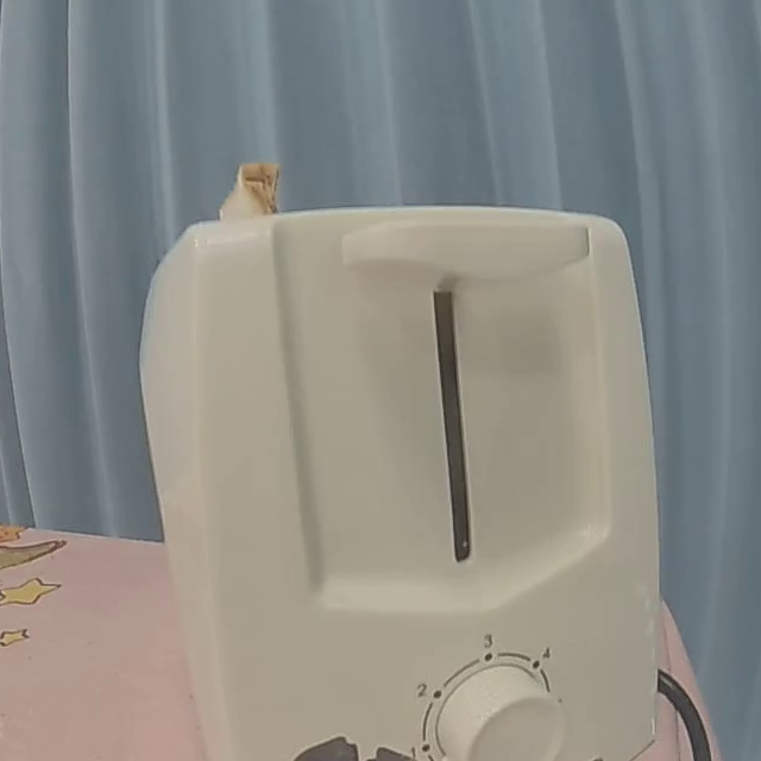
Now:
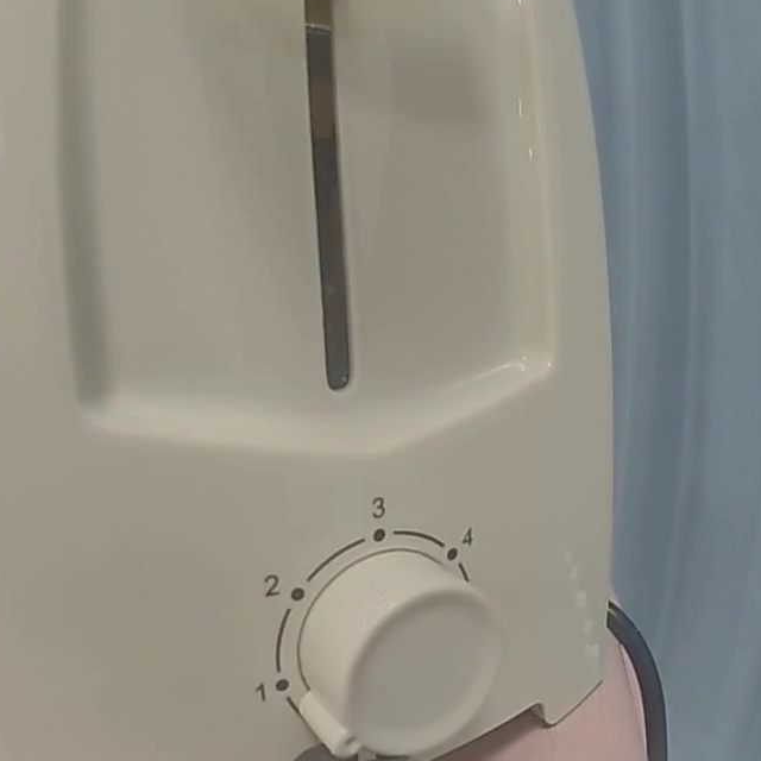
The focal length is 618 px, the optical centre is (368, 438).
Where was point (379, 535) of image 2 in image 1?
[489, 657]
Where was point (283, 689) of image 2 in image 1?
[426, 751]
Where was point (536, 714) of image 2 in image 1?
out of view
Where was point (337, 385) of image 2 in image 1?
[461, 558]
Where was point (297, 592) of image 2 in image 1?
[437, 693]
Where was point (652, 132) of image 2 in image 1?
[739, 186]
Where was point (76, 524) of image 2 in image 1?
[309, 658]
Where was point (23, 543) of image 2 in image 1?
[276, 669]
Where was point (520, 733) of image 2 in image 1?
out of view
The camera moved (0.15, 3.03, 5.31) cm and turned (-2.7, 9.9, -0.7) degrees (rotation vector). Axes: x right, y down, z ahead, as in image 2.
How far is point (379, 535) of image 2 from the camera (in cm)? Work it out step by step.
Same point in image 1: (489, 657)
Lens distortion: too large to triangulate
Depth by eye ~ 9.0 cm
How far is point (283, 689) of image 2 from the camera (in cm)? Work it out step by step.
Same point in image 1: (426, 751)
Lens distortion: too large to triangulate
Depth by eye ~ 8.7 cm
